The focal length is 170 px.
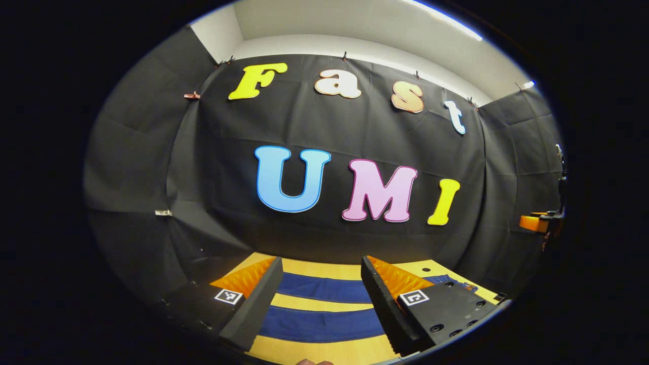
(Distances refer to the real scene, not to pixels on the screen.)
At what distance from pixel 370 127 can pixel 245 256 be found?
1038 millimetres

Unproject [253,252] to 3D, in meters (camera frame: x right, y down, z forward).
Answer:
(-0.412, 0.438, 0.805)

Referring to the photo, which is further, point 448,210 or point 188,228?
point 448,210

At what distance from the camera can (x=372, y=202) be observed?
75.2 cm

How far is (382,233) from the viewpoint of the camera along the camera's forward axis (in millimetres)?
786

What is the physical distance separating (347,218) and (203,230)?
2.545ft

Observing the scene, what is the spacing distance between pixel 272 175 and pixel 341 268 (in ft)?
2.158

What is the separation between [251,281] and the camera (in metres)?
0.088

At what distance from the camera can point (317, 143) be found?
72.3 centimetres

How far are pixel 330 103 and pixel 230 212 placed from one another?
82.2 cm

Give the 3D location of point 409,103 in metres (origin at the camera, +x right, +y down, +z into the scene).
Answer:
(0.509, -0.554, 0.749)

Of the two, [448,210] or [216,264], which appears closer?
[216,264]

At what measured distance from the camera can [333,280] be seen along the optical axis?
0.633 metres

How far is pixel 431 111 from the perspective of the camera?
0.759m

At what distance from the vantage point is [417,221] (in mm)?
793

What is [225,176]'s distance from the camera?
2.358 feet

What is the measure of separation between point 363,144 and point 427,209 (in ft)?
1.818

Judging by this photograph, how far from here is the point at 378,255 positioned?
0.809 meters

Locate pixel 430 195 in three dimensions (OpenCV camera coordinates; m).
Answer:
(0.609, 0.063, 0.783)

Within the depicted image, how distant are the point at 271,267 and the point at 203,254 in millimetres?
873
